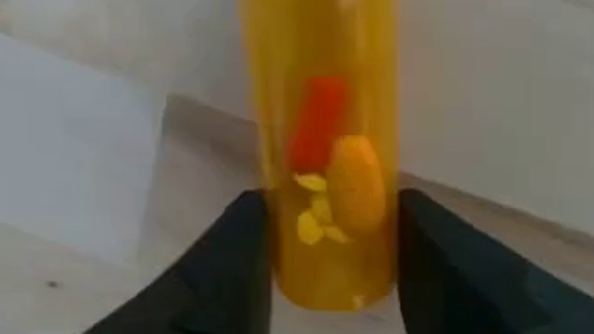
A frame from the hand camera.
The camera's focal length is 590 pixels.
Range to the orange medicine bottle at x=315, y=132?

The camera is 3.5 in from the orange medicine bottle at x=315, y=132.

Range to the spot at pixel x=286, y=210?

The camera is 3.8 in from the spot at pixel x=286, y=210.

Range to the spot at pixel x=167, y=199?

The camera is 4.7 in from the spot at pixel x=167, y=199.

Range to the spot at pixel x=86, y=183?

The camera is 4.8 in from the spot at pixel x=86, y=183.

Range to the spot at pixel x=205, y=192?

The camera is 4.6 in from the spot at pixel x=205, y=192.

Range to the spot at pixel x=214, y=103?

The camera is 4.3 in from the spot at pixel x=214, y=103.

